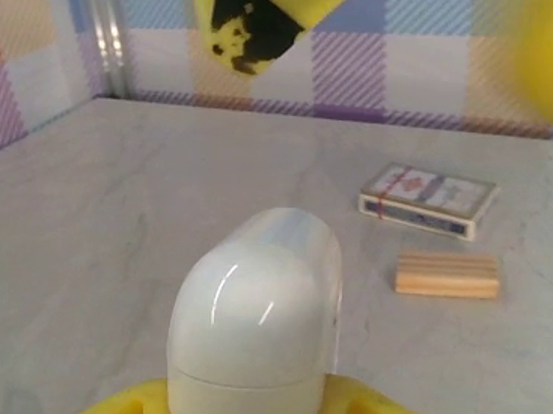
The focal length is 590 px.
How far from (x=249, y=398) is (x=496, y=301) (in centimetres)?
33.0

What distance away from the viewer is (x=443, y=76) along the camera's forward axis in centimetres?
65.4

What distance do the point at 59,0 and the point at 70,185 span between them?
317mm

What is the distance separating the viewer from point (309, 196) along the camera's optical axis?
1.636 ft

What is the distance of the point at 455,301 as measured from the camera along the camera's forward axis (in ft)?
1.213

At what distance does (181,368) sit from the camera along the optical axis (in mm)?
73

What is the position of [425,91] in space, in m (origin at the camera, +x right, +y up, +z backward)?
(0.166, 0.130, -0.670)

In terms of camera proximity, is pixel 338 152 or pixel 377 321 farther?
pixel 338 152

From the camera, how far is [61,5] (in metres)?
0.737

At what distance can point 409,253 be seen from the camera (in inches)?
15.53

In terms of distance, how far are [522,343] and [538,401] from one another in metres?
0.041

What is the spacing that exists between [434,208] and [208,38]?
0.326 metres

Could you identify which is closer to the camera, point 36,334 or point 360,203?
point 36,334

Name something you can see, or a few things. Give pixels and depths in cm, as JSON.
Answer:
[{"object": "white case", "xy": [252, 331], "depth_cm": 7.0}]

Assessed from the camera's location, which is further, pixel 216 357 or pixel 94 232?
pixel 94 232

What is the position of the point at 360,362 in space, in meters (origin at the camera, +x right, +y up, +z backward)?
(0.046, -0.085, -0.330)

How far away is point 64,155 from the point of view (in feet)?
2.011

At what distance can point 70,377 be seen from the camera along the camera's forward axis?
332 millimetres
